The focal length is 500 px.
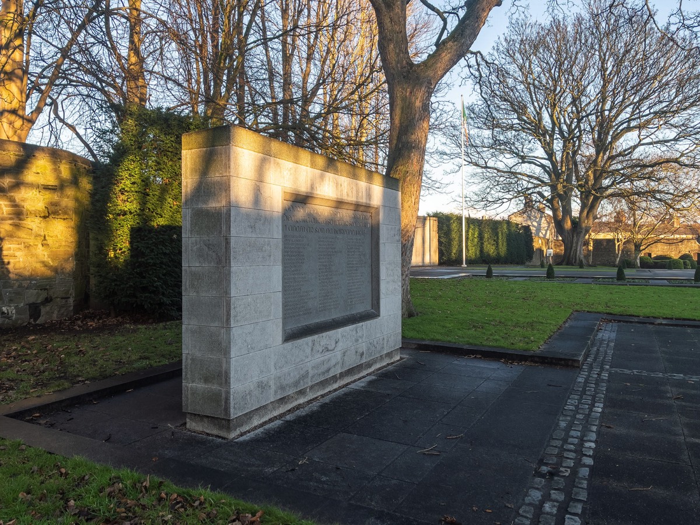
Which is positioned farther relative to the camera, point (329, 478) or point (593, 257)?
point (593, 257)

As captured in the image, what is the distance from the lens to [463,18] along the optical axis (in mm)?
10789

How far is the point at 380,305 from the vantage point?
6891 millimetres

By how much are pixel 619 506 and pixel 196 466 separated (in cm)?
292

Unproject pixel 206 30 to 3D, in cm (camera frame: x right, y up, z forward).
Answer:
(-340, 550, 1188)

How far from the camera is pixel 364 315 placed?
6.59m

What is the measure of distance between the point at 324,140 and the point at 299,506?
1021 centimetres

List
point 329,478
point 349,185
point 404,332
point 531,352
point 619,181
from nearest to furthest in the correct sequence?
point 329,478 → point 349,185 → point 531,352 → point 404,332 → point 619,181

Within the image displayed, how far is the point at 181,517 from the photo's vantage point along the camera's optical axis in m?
2.95

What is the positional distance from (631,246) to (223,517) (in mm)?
54019

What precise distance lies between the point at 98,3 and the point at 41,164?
3.29 metres

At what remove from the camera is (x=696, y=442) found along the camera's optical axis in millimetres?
4383

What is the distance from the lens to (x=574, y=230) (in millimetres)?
36844

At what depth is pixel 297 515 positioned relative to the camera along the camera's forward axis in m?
2.96

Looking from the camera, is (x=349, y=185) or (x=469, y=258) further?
(x=469, y=258)

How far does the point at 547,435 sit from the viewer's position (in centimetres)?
454

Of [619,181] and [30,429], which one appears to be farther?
[619,181]

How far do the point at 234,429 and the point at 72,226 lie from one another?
8.04 meters

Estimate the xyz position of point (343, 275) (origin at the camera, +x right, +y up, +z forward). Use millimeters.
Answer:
(-75, -154, 6176)

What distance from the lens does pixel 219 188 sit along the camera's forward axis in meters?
4.30

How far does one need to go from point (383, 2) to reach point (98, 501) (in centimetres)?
1029

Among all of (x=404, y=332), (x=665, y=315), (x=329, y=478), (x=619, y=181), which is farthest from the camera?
(x=619, y=181)

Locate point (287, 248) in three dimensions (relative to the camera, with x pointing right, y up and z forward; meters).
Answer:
(-0.64, 0.15, 5.14)
